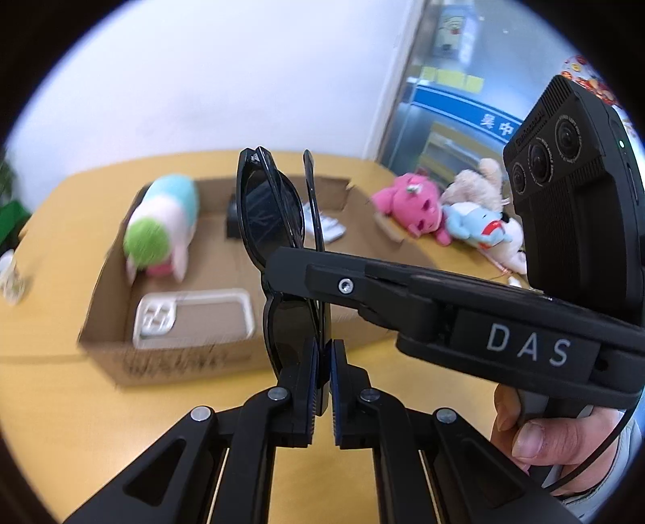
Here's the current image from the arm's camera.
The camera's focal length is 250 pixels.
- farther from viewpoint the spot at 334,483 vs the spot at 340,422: spot at 334,483
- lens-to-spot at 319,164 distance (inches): 33
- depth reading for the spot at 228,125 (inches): 29
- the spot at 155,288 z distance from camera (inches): 11
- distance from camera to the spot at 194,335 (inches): 10
